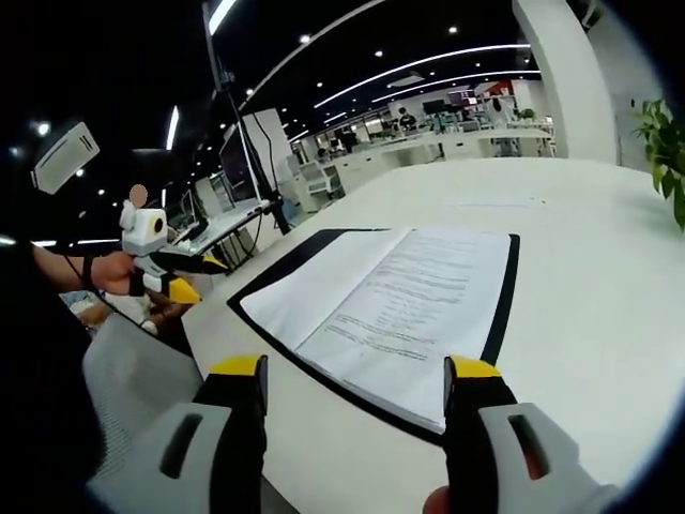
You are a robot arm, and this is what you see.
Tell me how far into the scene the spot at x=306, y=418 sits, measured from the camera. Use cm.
Approximately 17.2 cm.
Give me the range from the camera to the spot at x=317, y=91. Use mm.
Depth: 4156 mm.
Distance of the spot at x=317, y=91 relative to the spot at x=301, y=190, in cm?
About 290.4 cm apart.
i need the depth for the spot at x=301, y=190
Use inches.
I'd say 137.3 in.
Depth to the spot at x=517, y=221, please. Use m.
I'd estimate 0.325 m.
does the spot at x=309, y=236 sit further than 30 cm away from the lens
yes
